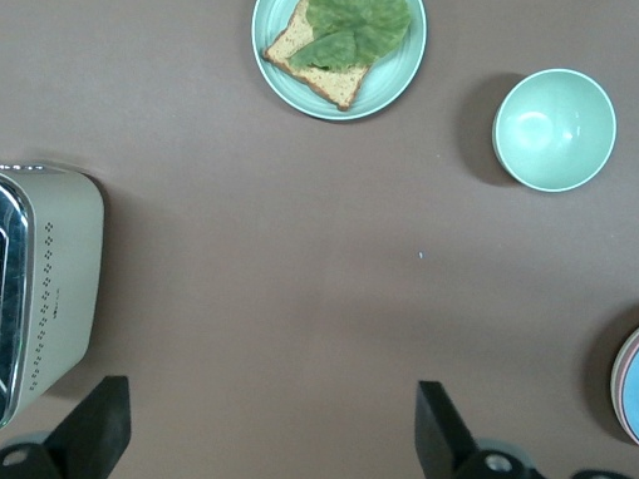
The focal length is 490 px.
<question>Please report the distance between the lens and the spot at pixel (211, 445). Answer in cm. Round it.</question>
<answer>63</answer>
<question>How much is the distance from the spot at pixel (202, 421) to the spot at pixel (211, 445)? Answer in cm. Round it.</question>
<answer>3</answer>
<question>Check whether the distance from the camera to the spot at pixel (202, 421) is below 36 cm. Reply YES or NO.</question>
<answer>NO</answer>
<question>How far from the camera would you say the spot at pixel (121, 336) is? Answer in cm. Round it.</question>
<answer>61</answer>
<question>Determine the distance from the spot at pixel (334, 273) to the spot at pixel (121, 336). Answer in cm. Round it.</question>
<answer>28</answer>
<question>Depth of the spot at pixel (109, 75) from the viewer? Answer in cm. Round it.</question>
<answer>57</answer>
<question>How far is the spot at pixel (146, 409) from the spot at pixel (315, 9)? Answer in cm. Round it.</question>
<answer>53</answer>
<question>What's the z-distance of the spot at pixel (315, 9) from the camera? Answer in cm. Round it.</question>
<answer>54</answer>
